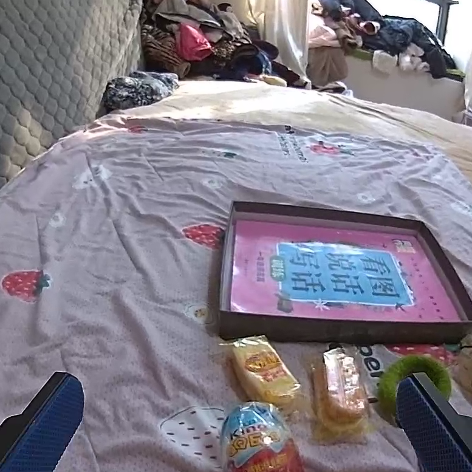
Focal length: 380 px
Pushing the red-and-blue egg pack at pixel <262, 451> to the dark shallow box at pixel <345, 328> moves it, in depth from the camera, farther
To reach the horizontal middle of the picture, the dark shallow box at pixel <345, 328> must slide left.
Moving the dark shallow box at pixel <345, 328> over to the red-and-blue egg pack at pixel <262, 451> requires a horizontal shift in the frame to the left.
the on-screen vertical direction for getting the dark shallow box at pixel <345, 328> to the red-and-blue egg pack at pixel <262, 451> is down
If the wrapped cake were picked up and set down at the red-and-blue egg pack at pixel <262, 451>, it would have traveled across the image to the left.
Relative to the yellow snack pack at pixel <263, 374>, the dark shallow box at pixel <345, 328> is, in the camera's directions, 87 mm right, 29 mm up and 61 mm forward.
